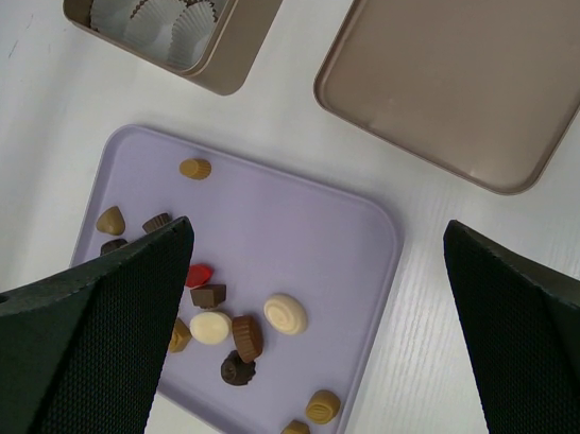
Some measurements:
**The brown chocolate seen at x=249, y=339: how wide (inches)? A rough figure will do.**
1 inch.

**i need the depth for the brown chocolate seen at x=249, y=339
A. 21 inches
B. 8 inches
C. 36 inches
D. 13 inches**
D

